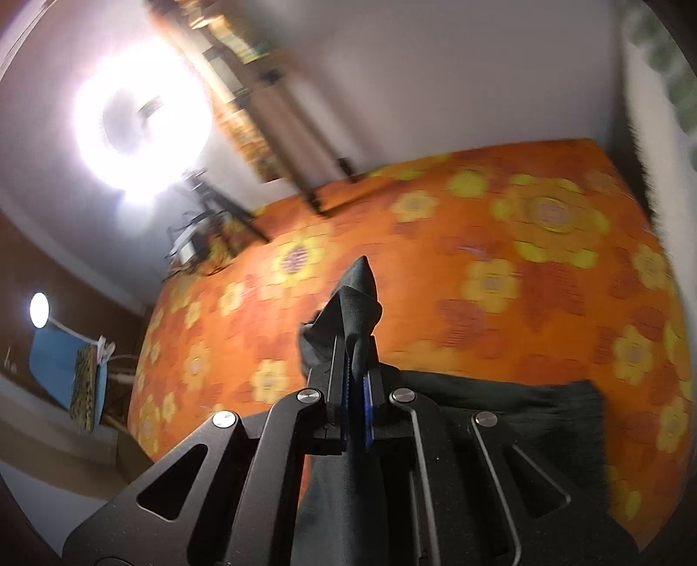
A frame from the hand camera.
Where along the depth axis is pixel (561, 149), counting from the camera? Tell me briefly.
Somewhere near 31.1cm.

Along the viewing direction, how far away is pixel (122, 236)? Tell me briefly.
Roughly 77.2cm from the viewpoint.

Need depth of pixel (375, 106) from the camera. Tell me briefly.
36.3cm from the camera.

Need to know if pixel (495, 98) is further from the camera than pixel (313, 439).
yes

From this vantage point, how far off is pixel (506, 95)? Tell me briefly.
Pixel (506, 95) sits about 29.4cm away.

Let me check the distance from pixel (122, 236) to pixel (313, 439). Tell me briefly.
My estimate is 115.6cm.

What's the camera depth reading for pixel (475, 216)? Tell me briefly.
32.8cm, roughly.

